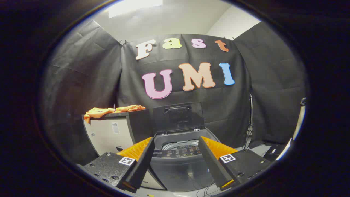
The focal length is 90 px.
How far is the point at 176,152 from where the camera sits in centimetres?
35.8

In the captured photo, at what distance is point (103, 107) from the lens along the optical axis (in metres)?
0.603

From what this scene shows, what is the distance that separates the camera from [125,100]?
84.9 centimetres

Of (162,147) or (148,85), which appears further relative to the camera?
(148,85)

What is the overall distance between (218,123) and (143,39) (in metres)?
1.579

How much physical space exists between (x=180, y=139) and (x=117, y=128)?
0.425m

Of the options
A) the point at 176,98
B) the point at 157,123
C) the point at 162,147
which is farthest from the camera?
the point at 176,98

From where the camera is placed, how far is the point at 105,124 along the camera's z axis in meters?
0.328

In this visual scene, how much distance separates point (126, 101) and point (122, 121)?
61.2cm

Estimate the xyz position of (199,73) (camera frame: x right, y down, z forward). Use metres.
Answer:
(0.228, -0.340, 0.855)

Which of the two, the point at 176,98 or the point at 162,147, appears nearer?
the point at 162,147

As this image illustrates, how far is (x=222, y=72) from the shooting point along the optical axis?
0.870 m

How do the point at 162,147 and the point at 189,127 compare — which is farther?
the point at 189,127

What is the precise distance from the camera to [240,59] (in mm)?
895

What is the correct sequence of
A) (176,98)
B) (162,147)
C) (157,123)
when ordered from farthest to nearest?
1. (176,98)
2. (157,123)
3. (162,147)

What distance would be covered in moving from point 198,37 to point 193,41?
0.150m

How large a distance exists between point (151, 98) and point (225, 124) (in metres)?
0.840

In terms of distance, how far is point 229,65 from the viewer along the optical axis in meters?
0.878

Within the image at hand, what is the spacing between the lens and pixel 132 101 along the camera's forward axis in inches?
33.45

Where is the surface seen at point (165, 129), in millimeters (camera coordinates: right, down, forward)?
(-83, 227, 623)

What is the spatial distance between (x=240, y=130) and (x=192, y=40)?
1.471 metres

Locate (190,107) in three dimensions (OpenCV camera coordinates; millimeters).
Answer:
(101, 45, 637)

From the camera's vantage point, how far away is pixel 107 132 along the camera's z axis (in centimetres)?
32.7
